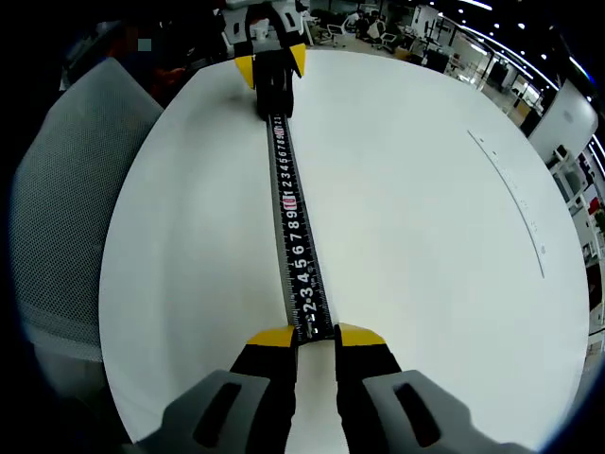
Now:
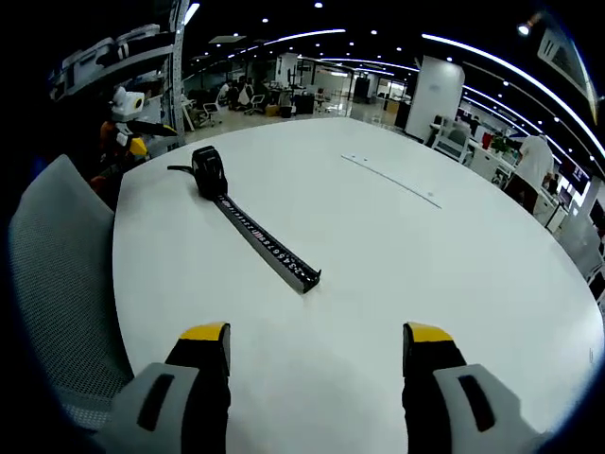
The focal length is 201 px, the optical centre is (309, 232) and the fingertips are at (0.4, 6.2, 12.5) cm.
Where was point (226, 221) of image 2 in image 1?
[265, 157]
